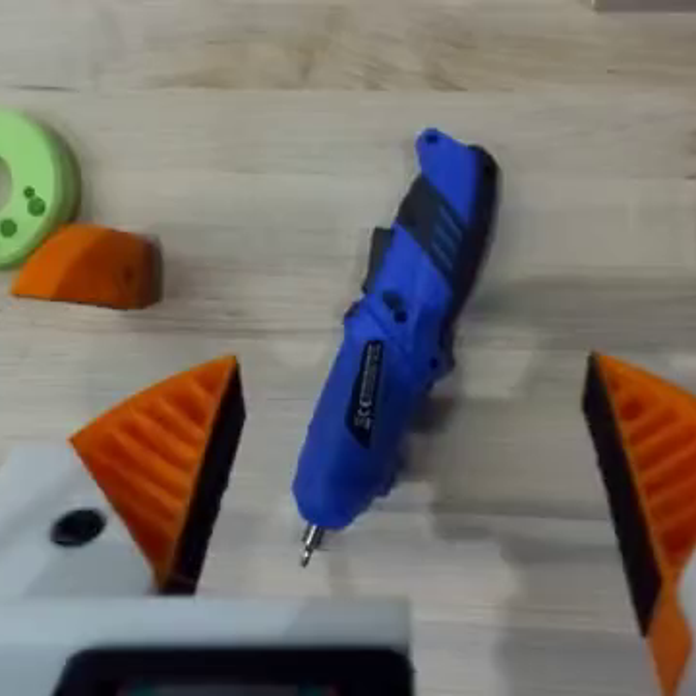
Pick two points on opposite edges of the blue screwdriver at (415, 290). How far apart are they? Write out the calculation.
True size: about 19.5 cm
Edges: (337, 528), (463, 144)
Apparent size = sqrt((463 - 337)^2 + (528 - 144)^2) = 404 px
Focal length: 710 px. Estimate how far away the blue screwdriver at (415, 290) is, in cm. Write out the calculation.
Distance from the camera = focal length * true size / apparent size = 710 * 19.5 / 404 = 34.3 cm
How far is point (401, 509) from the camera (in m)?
0.376
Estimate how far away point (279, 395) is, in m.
0.382
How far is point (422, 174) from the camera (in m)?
0.347
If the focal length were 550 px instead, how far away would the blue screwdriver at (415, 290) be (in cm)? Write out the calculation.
Distance from the camera = focal length * true size / apparent size = 550 * 19.5 / 404 = 26.5 cm
